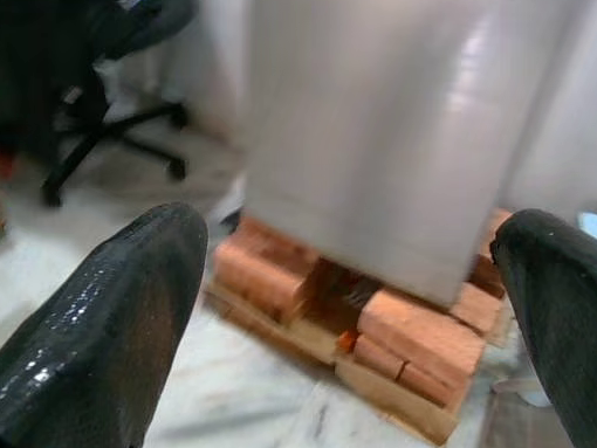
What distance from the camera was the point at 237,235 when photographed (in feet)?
3.33

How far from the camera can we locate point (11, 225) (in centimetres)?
116.3

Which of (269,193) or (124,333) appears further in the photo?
(269,193)

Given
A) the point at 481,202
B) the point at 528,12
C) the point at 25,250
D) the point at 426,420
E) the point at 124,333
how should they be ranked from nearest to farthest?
1. the point at 124,333
2. the point at 528,12
3. the point at 481,202
4. the point at 426,420
5. the point at 25,250

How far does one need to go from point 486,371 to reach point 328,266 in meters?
0.38

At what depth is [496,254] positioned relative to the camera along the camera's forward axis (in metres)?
0.11

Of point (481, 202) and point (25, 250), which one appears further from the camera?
point (25, 250)

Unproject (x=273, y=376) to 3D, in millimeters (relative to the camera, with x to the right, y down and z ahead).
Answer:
(-47, 287, 912)

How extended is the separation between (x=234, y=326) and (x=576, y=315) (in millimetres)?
952

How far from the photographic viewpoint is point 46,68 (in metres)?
0.91

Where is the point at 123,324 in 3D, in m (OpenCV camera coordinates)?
(-0.024, 0.014, 0.067)

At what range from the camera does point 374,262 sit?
0.83m

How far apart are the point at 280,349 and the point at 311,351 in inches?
2.93

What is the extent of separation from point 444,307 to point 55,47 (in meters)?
0.86

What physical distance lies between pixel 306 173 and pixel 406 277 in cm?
24.9

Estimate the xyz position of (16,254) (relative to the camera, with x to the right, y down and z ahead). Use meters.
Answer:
(-0.639, 0.068, 1.096)

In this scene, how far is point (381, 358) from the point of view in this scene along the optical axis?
0.84m

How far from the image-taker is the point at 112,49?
97.9 cm

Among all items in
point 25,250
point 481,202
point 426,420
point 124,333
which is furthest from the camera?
point 25,250

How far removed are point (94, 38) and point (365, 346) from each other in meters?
0.80

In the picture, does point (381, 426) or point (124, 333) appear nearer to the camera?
point (124, 333)

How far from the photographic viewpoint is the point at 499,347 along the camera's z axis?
3.299ft

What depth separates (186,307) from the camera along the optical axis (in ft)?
0.33
